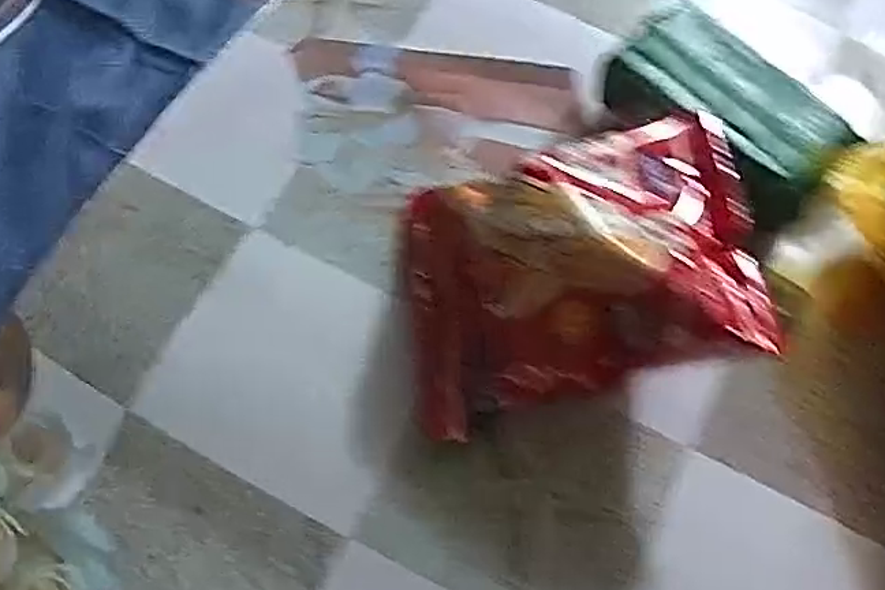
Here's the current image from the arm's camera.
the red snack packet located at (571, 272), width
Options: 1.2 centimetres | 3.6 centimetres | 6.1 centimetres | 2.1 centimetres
6.1 centimetres
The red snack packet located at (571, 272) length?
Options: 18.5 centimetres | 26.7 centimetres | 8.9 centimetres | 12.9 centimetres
8.9 centimetres
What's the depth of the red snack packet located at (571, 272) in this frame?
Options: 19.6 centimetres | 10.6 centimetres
19.6 centimetres
